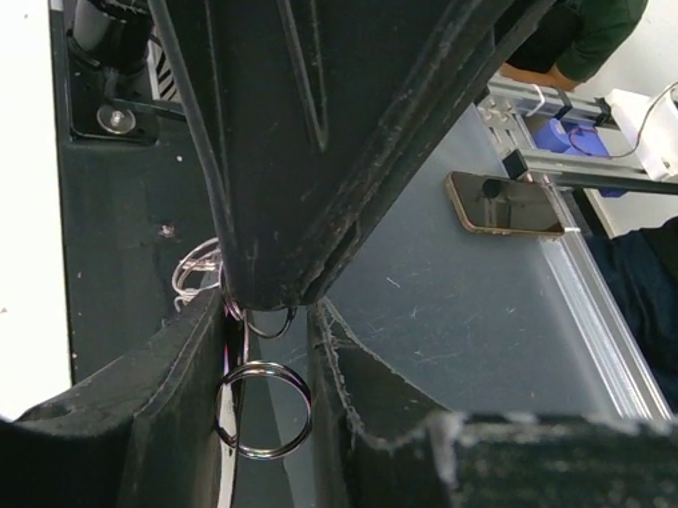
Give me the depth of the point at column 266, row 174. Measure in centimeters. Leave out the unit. 10.5
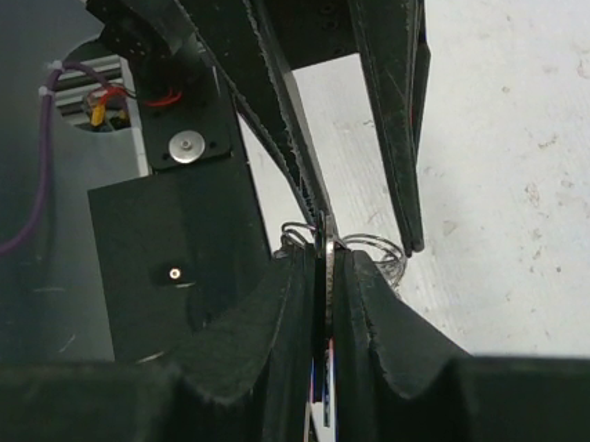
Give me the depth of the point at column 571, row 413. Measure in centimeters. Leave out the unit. 3.1
